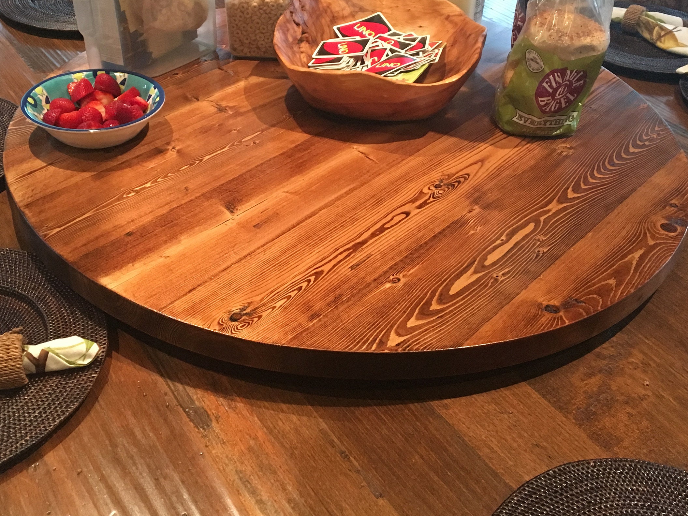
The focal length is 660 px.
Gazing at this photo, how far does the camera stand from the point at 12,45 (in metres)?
1.32

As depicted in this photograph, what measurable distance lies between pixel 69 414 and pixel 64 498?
0.27ft

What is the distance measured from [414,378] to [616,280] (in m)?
0.28

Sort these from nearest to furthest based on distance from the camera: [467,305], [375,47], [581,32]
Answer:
[467,305] < [581,32] < [375,47]

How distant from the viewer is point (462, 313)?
747 mm

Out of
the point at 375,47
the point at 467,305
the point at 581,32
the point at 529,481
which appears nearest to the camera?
the point at 529,481

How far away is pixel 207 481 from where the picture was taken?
2.11 feet

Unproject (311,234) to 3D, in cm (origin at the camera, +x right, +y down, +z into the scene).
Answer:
(-4, -3, 84)

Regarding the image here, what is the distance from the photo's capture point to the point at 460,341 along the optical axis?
2.34ft

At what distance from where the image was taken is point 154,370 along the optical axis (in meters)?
0.75

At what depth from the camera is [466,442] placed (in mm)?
690

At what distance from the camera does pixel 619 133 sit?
1089 mm

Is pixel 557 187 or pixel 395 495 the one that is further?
pixel 557 187

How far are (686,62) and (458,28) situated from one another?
526mm

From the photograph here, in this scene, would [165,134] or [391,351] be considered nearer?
[391,351]

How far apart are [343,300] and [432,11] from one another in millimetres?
710

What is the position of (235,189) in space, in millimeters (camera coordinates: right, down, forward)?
(-152, -96, 906)

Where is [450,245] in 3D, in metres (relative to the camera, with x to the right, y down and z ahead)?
(0.14, -0.02, 0.84)

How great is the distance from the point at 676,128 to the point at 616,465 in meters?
0.78

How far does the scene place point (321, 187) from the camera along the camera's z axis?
3.03 ft

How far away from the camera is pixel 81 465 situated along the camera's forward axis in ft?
2.13

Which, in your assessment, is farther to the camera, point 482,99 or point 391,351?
point 482,99

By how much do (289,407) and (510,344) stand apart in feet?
0.82
